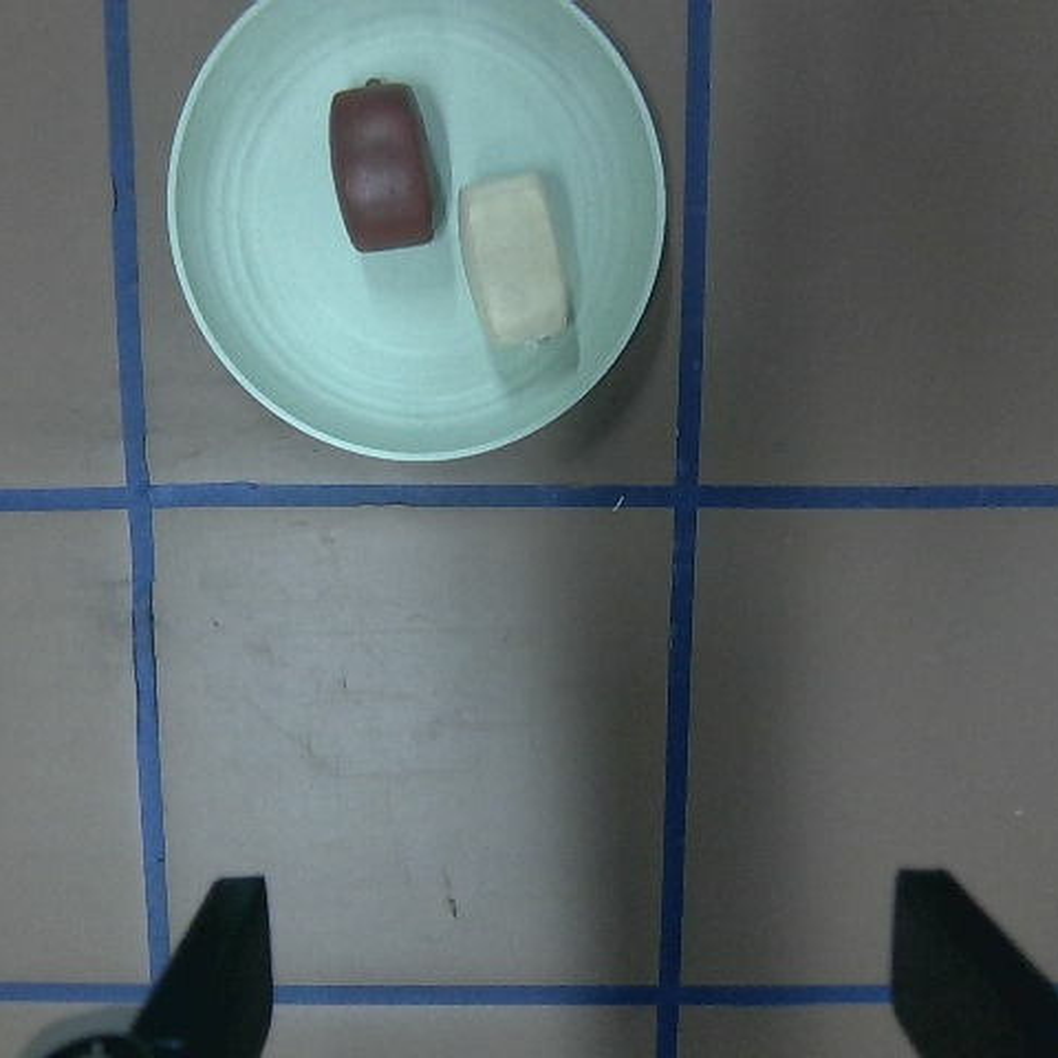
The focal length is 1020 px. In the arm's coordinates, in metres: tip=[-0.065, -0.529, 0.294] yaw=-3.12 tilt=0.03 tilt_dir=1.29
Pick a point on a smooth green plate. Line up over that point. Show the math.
Smooth green plate: pixel (364, 347)
Where the gripper would land: (528, 573)
Error right in the picture ≈ -0.070 m
Error up in the picture ≈ 0.101 m
Picture right, in the arm's axes = (cos(yaw), sin(yaw)) = (cos(-3.12), sin(-3.12)) = (-1.000, -0.022)
Picture up, in the arm's axes = (-sin(yaw), cos(yaw)) = (0.022, -1.000)
Move = error right · picture right + error up · picture up = -0.070 · (-1.000, -0.022) + 0.101 · (0.022, -1.000) = (0.072, -0.099) m
New position = tip + move = (-0.065, -0.529) + (0.072, -0.099) = (0.007, -0.628) m
Length of the move = √(0.072² + (-0.099)²) = 0.122 m
Already lined up (within 0.02 m)? 0.122 ≥ 0.02, so no
